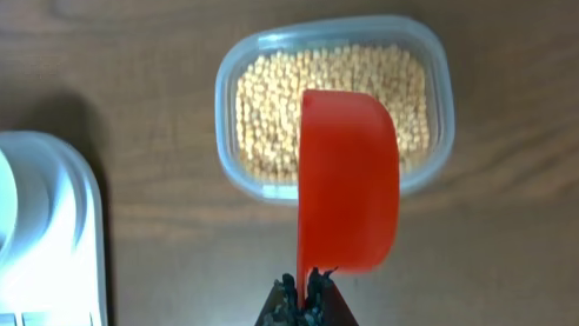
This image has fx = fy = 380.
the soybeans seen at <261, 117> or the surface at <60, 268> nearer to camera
The soybeans seen at <261, 117>
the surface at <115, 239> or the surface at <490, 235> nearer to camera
The surface at <490, 235>
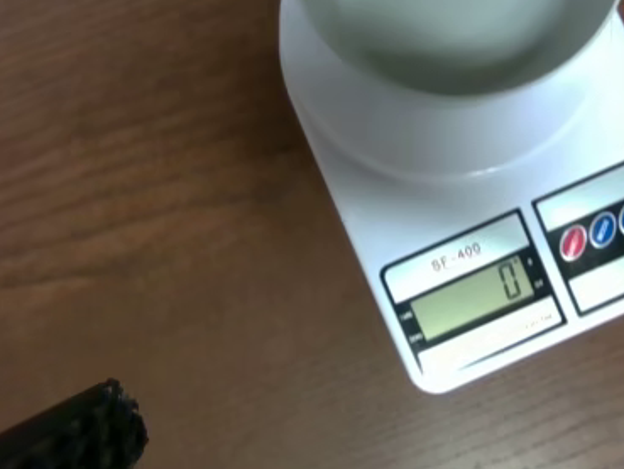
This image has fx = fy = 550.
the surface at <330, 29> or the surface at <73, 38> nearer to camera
The surface at <330, 29>
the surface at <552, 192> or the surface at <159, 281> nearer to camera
The surface at <552, 192>
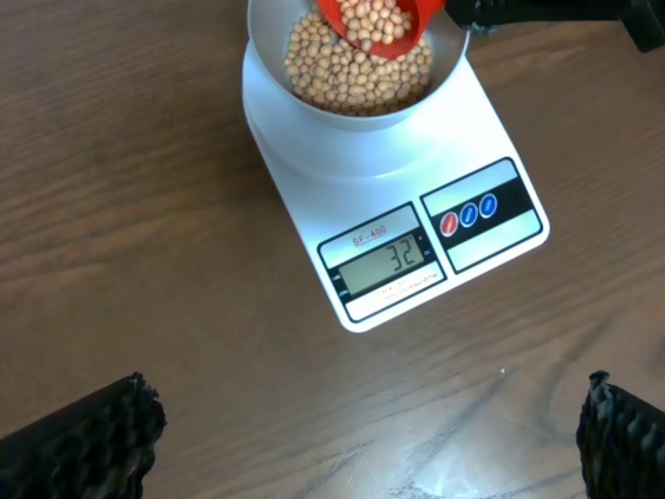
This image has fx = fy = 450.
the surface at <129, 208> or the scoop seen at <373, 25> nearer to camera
The scoop seen at <373, 25>
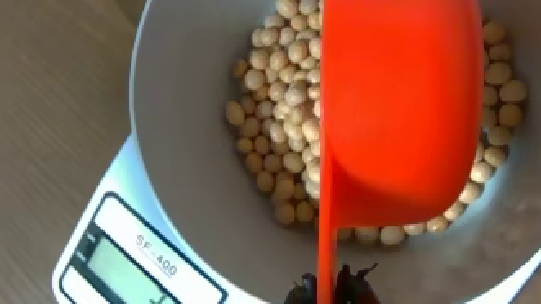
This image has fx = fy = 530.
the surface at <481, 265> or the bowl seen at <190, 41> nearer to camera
The surface at <481, 265>
